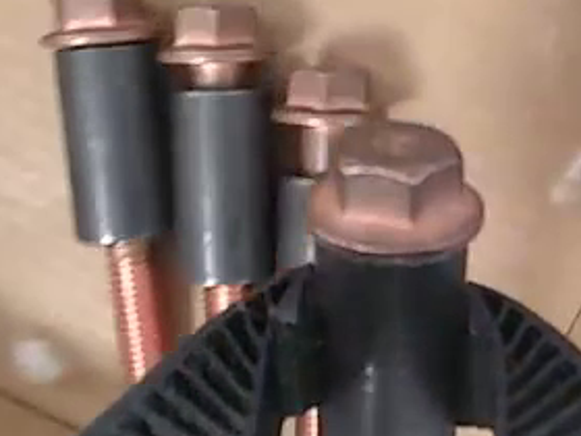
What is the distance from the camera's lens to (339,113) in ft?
0.557

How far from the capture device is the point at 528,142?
177mm

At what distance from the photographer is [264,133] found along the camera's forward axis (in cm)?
17.4

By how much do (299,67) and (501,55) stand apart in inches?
1.57

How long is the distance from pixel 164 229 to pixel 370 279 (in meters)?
0.081

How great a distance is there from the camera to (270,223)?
17.7cm

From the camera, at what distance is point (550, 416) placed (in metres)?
0.096

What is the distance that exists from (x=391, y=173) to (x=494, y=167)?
3.31 inches

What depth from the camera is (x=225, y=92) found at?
17.2 cm

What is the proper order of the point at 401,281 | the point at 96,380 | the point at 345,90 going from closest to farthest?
the point at 401,281, the point at 345,90, the point at 96,380

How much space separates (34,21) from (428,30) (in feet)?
0.256

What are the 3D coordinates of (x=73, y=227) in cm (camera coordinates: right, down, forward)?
(-4.2, 0.2, 19.6)

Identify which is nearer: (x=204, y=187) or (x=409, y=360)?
(x=409, y=360)

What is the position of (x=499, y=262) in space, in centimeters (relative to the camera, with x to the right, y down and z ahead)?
(4.0, 0.9, 18.0)

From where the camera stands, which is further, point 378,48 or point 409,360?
point 378,48

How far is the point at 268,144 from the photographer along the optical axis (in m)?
0.175

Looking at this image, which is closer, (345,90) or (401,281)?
(401,281)

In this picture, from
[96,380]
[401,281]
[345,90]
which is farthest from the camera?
[96,380]

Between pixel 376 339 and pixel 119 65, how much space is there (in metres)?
0.087

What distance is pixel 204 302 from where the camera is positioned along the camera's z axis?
186 mm

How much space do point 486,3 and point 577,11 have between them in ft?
0.059

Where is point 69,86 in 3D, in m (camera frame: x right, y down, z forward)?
(-0.040, -0.024, 0.178)

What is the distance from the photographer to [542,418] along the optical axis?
0.314ft
